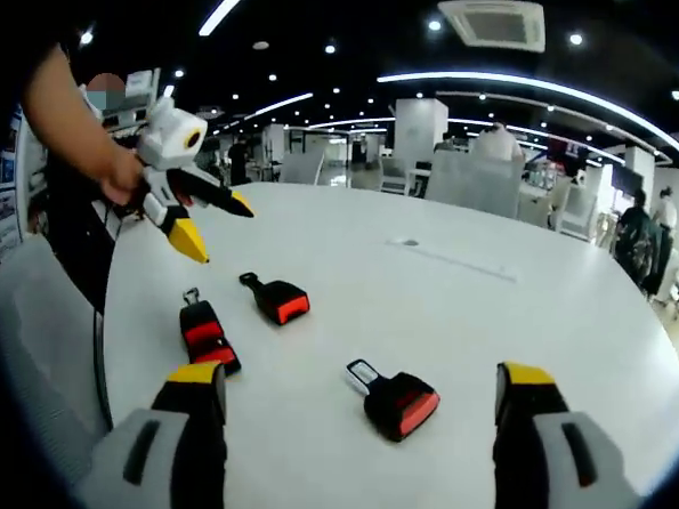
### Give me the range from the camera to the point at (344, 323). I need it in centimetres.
Roughly 28.3 cm from the viewpoint.

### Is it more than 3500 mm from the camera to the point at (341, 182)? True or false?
True

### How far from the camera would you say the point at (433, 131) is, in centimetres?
About 410.9 cm.

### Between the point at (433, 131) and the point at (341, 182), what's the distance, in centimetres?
Just about 233.2 cm.

